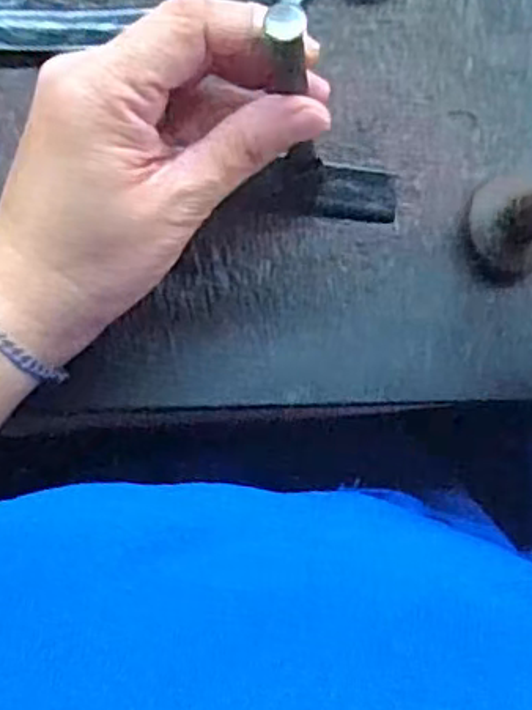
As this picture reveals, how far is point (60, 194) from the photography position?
0.267 metres

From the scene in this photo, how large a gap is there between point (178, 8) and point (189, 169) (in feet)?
0.155

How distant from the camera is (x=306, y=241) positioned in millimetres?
346

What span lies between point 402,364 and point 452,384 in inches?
0.85

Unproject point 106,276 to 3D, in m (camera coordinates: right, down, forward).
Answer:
(-0.051, -0.025, 0.282)

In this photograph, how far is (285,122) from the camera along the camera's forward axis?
0.922 ft

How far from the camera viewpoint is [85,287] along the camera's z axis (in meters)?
0.280

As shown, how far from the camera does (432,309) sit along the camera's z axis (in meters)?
0.347

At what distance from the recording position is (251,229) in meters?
0.344

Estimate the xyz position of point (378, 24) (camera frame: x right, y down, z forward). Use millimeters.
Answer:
(45, -132, 358)

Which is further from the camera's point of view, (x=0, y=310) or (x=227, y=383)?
(x=227, y=383)

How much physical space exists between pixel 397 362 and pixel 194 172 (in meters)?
0.114

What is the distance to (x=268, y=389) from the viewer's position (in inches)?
13.38

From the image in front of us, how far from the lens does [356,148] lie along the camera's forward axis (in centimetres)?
35.1

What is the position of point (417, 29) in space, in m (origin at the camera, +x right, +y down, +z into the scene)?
(0.061, -0.131, 0.359)

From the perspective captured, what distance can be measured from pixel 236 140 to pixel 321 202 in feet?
0.238

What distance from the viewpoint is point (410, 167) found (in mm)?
351

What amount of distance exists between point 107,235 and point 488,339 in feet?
0.522

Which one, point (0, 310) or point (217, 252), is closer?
point (0, 310)

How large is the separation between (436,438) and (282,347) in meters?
0.127
